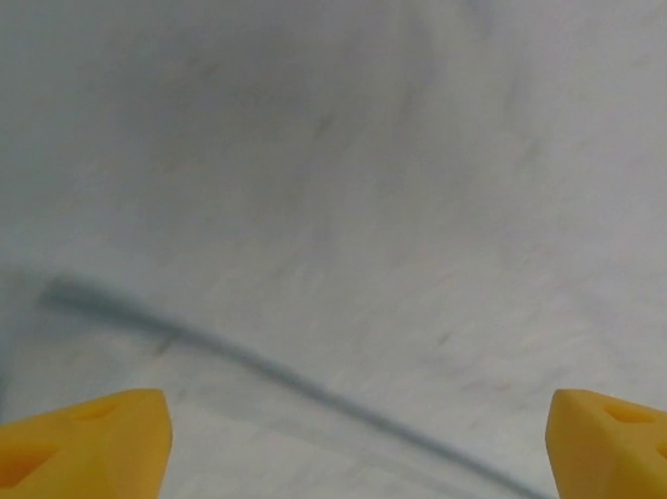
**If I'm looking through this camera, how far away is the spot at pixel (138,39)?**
0.138 metres

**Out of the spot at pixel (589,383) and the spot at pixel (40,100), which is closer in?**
the spot at pixel (40,100)

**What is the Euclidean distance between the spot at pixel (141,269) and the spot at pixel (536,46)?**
0.146 metres

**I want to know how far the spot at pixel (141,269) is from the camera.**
0.147 metres

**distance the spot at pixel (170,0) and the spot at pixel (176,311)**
0.088 metres

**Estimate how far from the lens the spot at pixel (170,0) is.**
0.139 metres

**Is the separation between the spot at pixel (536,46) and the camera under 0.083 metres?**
no

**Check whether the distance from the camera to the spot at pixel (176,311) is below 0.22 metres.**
yes

